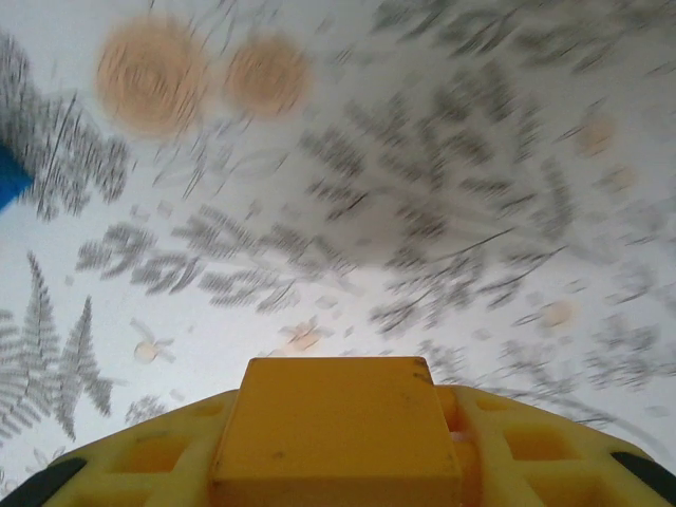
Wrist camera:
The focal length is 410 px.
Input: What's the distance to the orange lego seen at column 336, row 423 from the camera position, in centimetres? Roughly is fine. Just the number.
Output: 7
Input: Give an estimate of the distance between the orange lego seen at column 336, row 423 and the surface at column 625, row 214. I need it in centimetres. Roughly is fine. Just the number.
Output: 14
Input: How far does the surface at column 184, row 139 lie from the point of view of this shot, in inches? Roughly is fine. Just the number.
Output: 6
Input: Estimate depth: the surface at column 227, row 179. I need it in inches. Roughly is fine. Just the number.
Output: 6
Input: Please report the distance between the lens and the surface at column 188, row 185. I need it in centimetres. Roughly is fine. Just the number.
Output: 15
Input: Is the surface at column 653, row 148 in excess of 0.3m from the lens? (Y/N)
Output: N
